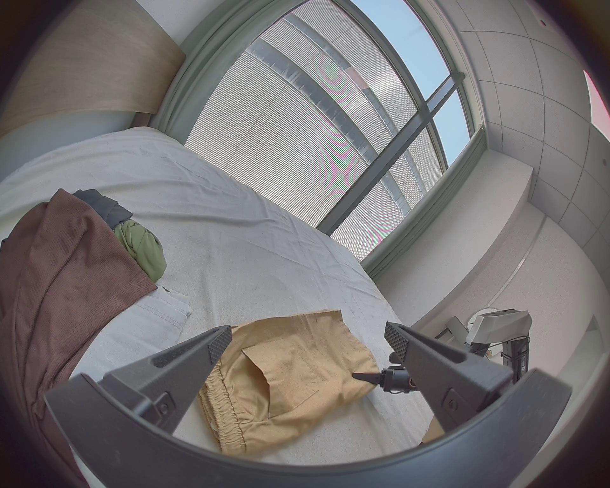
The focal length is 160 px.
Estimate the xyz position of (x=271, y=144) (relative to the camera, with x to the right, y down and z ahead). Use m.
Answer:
(-0.236, -0.713, 1.047)

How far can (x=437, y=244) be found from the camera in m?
1.687

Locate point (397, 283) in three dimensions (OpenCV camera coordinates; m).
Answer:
(1.171, 0.489, 1.878)

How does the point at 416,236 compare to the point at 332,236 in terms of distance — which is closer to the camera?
the point at 332,236

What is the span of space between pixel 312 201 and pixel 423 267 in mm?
1552

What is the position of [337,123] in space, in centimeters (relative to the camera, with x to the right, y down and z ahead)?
(25.0, -94.1, 109.0)

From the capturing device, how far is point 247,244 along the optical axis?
518 millimetres

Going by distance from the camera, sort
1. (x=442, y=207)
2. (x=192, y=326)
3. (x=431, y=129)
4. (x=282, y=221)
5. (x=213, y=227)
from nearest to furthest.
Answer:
(x=192, y=326), (x=213, y=227), (x=282, y=221), (x=431, y=129), (x=442, y=207)

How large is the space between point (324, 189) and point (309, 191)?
0.144m

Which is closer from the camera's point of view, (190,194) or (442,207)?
(190,194)

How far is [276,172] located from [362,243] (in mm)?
1203

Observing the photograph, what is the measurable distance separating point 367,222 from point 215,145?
5.017 ft

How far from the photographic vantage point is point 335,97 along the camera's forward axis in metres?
0.962

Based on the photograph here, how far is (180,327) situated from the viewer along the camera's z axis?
7.90 inches

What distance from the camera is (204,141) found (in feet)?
2.852

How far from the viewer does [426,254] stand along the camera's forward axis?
5.756 feet

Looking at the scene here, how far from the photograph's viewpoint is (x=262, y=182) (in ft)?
3.893

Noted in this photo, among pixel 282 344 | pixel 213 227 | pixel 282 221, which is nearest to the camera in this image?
pixel 282 344

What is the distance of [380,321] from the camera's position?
2.503 ft

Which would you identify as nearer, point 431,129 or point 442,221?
point 431,129

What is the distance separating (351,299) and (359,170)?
3.895 ft

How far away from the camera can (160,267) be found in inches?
8.90

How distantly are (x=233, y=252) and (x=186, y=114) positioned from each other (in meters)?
0.945
